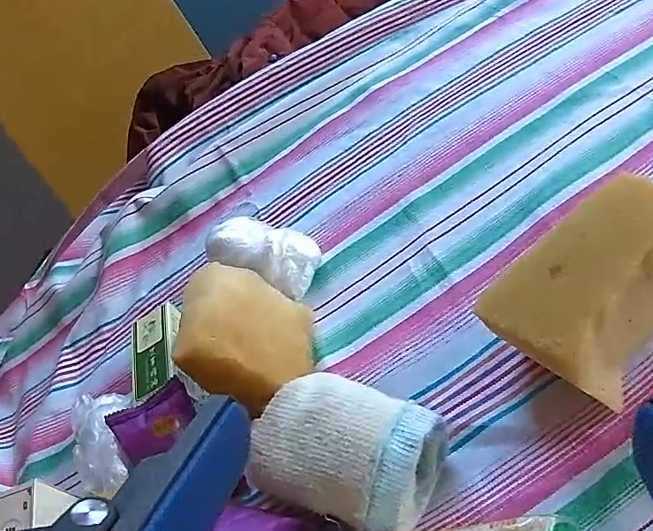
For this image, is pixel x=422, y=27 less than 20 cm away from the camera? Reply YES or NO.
NO
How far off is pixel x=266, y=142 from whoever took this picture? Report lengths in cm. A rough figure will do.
40 cm
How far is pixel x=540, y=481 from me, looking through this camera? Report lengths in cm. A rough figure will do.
18 cm
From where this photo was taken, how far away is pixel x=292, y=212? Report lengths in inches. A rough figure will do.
14 in
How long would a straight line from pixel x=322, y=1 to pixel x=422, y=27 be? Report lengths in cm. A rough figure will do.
32 cm
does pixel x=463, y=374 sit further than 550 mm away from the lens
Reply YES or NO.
NO
